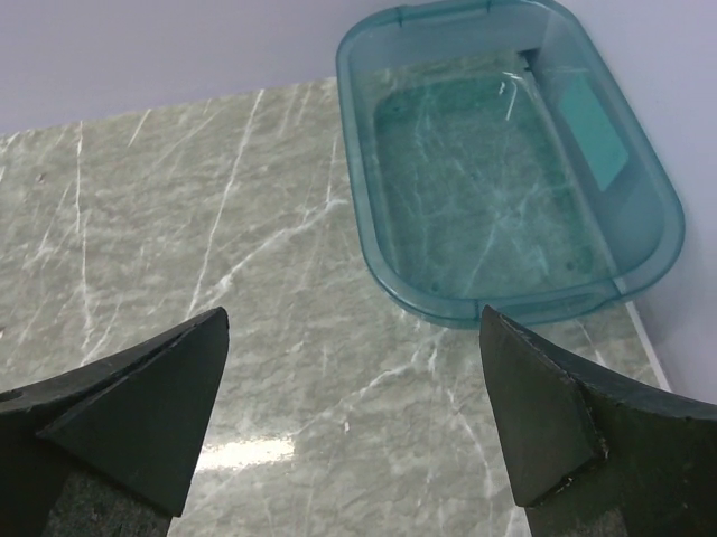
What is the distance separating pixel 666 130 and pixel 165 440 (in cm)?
41.4

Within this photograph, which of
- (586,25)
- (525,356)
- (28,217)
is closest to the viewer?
(525,356)

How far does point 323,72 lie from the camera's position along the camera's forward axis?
556 millimetres

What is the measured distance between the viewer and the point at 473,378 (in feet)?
1.23

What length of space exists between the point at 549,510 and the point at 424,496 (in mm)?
275

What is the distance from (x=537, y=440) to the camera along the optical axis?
0.324ft

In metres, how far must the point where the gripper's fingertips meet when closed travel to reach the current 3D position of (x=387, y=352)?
0.25

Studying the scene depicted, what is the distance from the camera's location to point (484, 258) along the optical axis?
42.2 cm

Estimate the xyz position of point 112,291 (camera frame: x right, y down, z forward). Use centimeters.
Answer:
(-26.0, 2.6, 44.7)

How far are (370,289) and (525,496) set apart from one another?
319 mm

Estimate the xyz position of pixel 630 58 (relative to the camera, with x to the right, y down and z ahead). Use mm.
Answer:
(233, -184, 386)

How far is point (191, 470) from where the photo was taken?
120 millimetres

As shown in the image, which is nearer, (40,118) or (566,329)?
(566,329)

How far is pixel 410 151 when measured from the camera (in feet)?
1.61

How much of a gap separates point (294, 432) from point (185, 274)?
0.20 metres

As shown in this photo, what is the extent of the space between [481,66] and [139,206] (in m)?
0.44

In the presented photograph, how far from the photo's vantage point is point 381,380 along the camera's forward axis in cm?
38.0

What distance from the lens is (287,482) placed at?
350mm

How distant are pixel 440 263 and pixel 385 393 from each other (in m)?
0.13

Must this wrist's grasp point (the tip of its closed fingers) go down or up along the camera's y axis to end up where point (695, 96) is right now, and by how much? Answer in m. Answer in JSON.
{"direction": "up", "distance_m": 0.144}

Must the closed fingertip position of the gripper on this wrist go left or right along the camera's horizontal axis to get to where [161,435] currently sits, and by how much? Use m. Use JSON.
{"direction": "left", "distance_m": 0.043}

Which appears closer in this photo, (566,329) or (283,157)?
(566,329)

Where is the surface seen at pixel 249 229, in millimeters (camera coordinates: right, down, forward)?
(-124, -38, 466)

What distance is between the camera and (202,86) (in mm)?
551

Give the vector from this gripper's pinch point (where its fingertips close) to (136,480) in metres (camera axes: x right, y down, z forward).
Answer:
(-0.044, 0.027, -0.057)

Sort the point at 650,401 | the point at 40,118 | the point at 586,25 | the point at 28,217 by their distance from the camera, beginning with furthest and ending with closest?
the point at 40,118
the point at 28,217
the point at 586,25
the point at 650,401

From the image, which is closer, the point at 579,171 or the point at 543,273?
the point at 543,273
